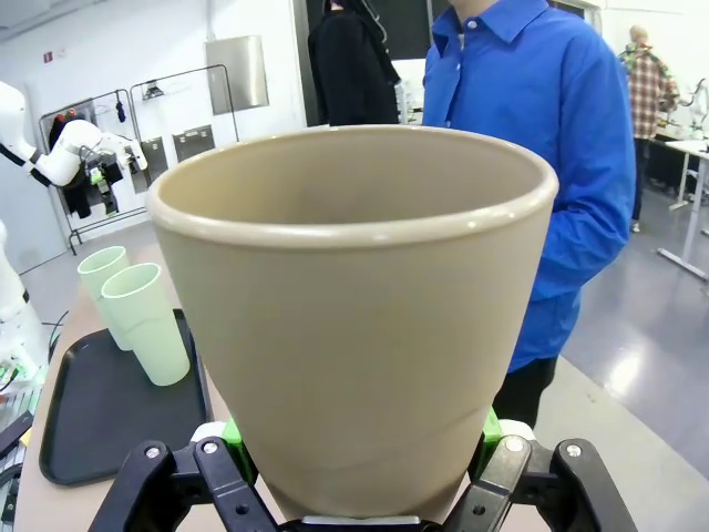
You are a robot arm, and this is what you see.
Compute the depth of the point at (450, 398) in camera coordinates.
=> 0.07m.
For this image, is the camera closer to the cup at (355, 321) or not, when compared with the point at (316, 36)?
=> Yep.
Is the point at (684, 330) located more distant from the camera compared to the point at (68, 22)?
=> Nope.
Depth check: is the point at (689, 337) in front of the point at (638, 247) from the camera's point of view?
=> Yep.
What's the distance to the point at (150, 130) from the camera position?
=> 3.47m.
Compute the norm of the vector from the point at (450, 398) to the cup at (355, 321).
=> 0.03m.
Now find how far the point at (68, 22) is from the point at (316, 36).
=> 2.81m.
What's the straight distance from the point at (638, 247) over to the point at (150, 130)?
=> 4.55m.
